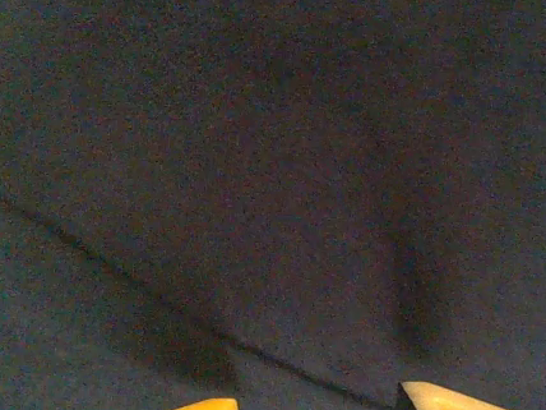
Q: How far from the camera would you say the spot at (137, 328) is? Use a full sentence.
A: Looking through the camera, the spot at (137, 328) is about 10.7 centimetres away.
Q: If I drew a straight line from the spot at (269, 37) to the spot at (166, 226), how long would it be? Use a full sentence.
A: The distance from the spot at (269, 37) to the spot at (166, 226) is 4.0 centimetres.
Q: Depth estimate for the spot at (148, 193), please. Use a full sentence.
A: From the lens, the spot at (148, 193) is about 9.6 centimetres away.
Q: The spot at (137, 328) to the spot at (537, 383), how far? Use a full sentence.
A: The actual distance between the spot at (137, 328) and the spot at (537, 383) is close to 9.3 centimetres.
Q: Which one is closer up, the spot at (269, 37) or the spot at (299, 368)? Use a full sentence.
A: Of the spot at (269, 37) and the spot at (299, 368), nearest the camera position is the spot at (269, 37).
